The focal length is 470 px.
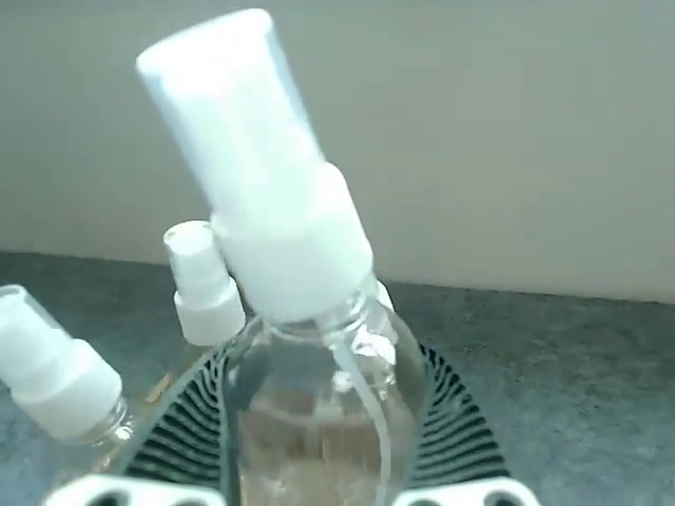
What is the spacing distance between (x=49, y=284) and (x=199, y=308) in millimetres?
331

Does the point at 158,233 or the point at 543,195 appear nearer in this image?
the point at 543,195

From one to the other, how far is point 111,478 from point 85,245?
0.451 meters

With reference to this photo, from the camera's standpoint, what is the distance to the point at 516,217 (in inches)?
13.25

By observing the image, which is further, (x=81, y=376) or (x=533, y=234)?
(x=533, y=234)

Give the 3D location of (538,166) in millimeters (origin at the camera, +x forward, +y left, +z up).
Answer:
(315, -124, 58)

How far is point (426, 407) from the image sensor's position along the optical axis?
0.094 meters

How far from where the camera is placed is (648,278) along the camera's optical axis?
33.3 cm

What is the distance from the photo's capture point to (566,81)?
28.7 centimetres

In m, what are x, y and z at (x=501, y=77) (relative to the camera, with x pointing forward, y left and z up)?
(0.295, -0.093, 0.109)

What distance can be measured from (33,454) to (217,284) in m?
0.191

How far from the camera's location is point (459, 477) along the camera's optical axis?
8.0cm

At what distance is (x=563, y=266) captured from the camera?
1.131 ft

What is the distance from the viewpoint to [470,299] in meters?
0.358

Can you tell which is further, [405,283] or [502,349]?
[405,283]

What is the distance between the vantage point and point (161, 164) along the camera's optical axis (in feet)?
1.292

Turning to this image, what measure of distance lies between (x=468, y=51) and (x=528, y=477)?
0.789ft
